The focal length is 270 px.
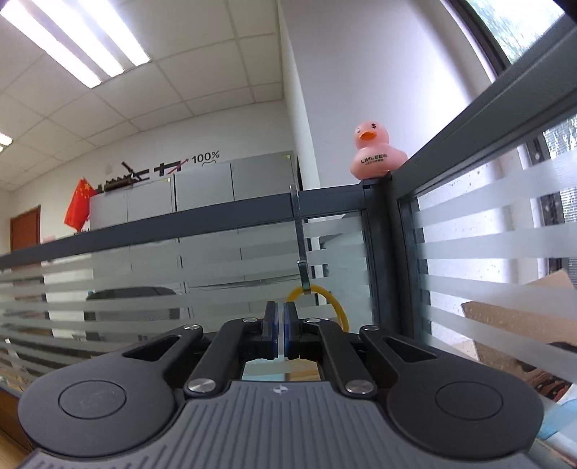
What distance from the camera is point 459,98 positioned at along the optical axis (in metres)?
0.843

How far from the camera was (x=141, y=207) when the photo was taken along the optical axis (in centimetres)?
197.2

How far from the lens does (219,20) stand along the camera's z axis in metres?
1.271

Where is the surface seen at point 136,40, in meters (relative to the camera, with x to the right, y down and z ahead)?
(-0.995, -1.378, 1.245)

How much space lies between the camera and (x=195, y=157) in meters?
2.411

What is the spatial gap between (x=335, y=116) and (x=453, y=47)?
822mm

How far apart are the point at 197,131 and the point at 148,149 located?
1.875ft

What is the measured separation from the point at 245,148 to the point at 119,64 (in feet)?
4.555

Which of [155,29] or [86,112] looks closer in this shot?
[155,29]

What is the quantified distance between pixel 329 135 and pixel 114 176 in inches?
101.89

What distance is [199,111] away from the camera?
7.733 ft

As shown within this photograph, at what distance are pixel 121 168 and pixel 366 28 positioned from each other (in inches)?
104.74

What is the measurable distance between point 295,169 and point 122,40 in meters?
1.603

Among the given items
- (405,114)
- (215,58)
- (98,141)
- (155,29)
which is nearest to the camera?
(405,114)

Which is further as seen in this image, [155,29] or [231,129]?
[231,129]

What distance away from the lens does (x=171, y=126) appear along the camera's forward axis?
8.054ft

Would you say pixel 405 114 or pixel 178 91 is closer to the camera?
pixel 405 114

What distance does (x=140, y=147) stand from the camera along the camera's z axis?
2473 millimetres

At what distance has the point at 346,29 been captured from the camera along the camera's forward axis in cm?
88.3

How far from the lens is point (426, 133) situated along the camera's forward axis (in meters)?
0.850

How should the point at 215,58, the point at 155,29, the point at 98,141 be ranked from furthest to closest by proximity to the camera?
the point at 98,141 → the point at 215,58 → the point at 155,29

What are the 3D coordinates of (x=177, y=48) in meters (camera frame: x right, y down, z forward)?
(-0.749, -1.392, 1.459)

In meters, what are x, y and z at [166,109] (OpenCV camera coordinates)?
(-1.116, -1.281, 2.192)
